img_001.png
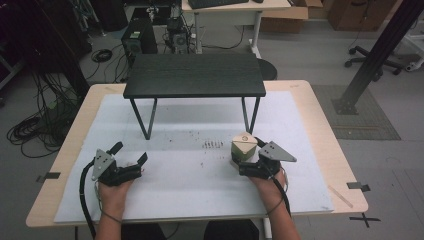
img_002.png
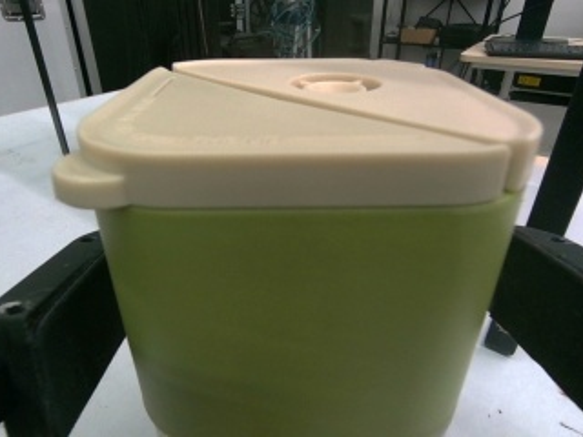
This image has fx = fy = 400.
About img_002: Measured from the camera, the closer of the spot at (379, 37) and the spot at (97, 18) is the spot at (97, 18).
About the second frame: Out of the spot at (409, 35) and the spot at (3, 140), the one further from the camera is the spot at (409, 35).
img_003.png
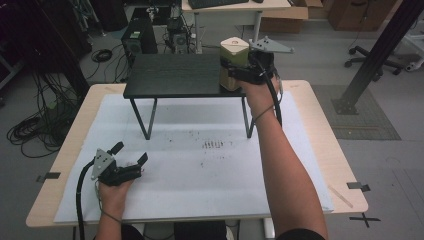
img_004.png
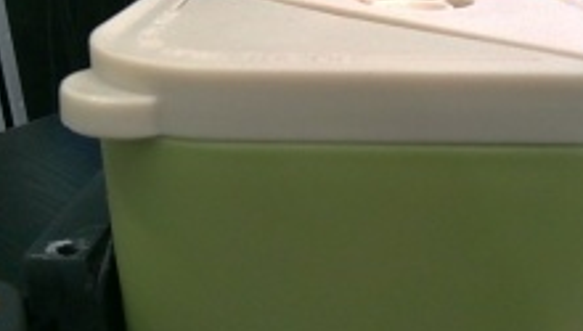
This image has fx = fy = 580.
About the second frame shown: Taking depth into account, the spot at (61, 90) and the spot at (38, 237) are 1.81m apart.
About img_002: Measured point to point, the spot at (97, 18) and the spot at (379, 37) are 1.91m apart.
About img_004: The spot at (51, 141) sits 0.34m from the camera.
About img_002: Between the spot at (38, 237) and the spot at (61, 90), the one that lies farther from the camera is the spot at (61, 90).
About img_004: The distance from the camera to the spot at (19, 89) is 1.86m.
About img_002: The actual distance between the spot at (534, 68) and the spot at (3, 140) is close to 1.20m.
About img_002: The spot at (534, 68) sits 1.07m from the camera.
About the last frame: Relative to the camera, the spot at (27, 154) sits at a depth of 0.33m.
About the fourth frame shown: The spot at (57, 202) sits 0.28m from the camera.
